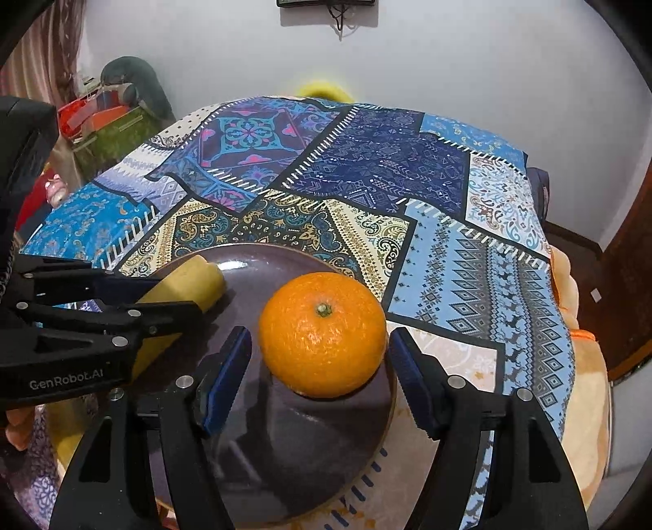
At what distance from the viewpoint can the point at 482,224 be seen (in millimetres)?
229

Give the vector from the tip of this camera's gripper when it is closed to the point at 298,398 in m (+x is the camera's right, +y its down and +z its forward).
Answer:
(-0.013, 0.037, 0.002)

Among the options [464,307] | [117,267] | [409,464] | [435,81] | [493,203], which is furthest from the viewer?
[435,81]

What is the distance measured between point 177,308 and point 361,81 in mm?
1138

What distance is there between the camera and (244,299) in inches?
6.66

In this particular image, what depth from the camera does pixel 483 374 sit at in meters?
0.130

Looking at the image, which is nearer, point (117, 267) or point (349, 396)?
point (349, 396)

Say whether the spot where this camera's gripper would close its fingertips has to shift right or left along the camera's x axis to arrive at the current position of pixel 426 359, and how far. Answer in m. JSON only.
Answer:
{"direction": "right", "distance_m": 0.040}

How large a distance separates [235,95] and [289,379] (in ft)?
4.365

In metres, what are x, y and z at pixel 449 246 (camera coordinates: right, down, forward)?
(0.123, -0.022, 0.213)

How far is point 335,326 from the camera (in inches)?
4.32

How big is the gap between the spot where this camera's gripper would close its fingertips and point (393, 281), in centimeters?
8.9

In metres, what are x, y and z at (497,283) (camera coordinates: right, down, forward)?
(0.161, 0.012, 0.185)

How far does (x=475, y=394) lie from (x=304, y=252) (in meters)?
0.154

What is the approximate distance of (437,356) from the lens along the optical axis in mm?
146

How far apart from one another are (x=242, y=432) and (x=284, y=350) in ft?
0.198

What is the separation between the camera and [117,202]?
236 mm

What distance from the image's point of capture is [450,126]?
30.9 centimetres

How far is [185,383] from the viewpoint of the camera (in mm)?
70

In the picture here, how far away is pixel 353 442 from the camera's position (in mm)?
107

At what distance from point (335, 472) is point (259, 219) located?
0.218 metres

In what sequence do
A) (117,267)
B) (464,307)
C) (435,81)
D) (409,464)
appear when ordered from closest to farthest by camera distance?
(409,464), (464,307), (117,267), (435,81)

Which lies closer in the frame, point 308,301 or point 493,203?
point 308,301

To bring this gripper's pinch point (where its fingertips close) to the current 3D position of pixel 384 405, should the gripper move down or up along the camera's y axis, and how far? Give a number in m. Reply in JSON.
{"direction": "down", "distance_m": 0.036}

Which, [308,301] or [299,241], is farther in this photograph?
[299,241]

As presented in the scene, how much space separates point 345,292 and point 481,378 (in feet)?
0.366

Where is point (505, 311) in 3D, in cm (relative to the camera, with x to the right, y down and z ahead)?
(15.0, 3.3, 16.0)
